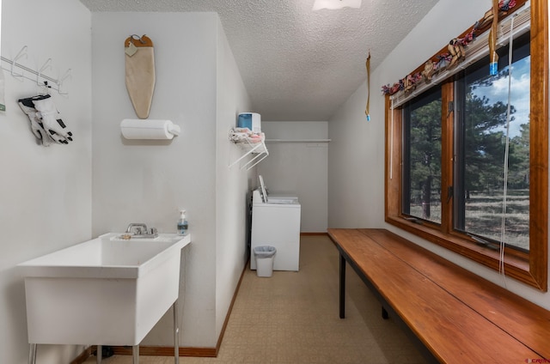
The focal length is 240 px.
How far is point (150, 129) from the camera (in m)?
1.60
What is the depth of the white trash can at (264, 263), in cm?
311.9
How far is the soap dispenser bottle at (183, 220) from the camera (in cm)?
171.2
